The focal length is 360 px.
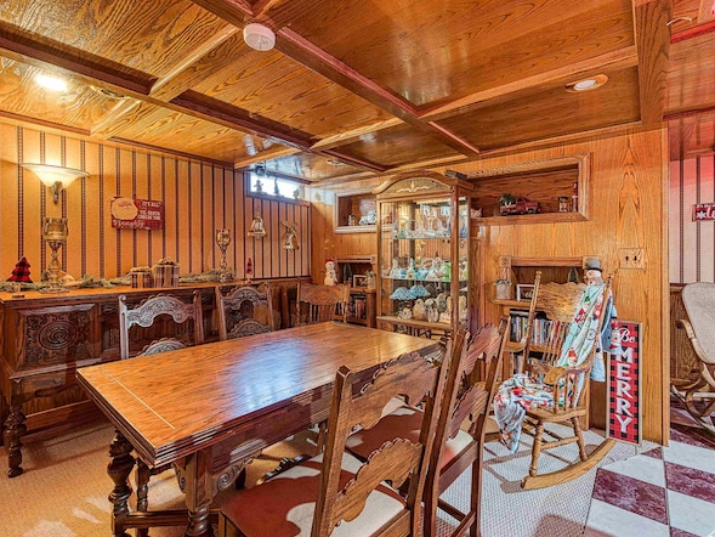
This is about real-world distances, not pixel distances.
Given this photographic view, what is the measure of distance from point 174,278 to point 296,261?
1.75 metres

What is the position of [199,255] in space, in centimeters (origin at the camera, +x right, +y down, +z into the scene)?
(-160, -13, 373)

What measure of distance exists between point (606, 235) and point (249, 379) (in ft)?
9.18

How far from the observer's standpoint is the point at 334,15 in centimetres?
145

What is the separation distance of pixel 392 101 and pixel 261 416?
1.88 meters

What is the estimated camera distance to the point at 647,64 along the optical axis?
1711 millimetres

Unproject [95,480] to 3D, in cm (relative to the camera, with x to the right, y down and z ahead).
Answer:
(-157, 127, 225)

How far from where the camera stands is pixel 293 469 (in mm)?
1437

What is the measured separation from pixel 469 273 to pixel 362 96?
6.29 ft

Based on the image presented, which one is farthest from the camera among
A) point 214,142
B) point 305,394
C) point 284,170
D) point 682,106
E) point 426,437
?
point 284,170

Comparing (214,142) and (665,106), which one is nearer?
(665,106)

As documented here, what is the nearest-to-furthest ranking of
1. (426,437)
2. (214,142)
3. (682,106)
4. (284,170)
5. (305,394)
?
(426,437) → (305,394) → (682,106) → (214,142) → (284,170)

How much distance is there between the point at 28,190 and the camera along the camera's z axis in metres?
2.79

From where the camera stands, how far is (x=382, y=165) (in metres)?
4.01

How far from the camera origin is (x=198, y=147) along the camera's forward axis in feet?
10.9

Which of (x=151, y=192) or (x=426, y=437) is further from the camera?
(x=151, y=192)

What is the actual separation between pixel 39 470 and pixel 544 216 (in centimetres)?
404

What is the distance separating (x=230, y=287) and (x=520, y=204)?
270 cm

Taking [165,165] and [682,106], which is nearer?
[682,106]

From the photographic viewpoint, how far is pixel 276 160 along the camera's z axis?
3.64m

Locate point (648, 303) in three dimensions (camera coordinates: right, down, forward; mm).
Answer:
(2150, 254, 2642)

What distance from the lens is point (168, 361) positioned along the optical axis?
187 centimetres

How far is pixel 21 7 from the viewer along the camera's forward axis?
1480mm
